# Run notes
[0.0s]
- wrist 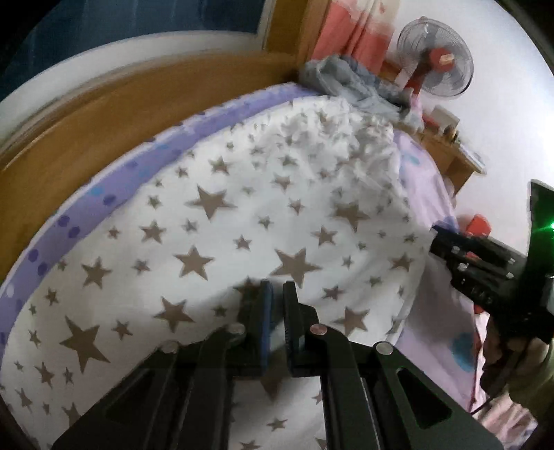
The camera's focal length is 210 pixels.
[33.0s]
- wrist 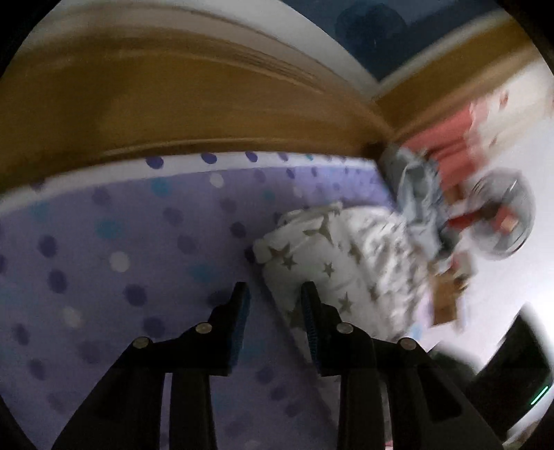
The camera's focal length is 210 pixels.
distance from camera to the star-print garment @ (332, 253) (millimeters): 187
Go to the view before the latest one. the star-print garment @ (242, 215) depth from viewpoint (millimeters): 149
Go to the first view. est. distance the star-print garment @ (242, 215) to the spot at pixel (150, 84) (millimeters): 194
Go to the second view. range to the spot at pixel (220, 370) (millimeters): 63
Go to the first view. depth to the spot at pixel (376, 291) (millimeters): 127
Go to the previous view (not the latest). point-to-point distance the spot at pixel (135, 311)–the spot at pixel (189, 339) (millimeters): 35
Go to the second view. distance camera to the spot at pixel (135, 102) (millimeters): 88
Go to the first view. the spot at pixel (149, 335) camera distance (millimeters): 90
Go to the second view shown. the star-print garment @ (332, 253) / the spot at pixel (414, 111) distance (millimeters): 454
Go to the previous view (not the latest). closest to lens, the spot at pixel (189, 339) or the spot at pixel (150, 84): spot at pixel (189, 339)
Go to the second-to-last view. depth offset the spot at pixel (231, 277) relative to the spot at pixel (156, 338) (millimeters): 30
